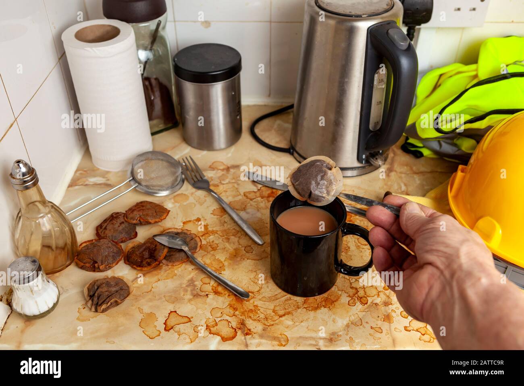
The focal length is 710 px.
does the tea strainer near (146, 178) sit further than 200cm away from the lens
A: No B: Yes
A
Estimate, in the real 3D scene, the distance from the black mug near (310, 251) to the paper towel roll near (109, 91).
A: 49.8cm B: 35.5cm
B
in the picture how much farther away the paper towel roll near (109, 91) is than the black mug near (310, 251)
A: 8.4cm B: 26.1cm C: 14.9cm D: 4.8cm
C
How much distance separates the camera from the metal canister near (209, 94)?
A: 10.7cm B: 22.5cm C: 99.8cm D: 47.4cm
C
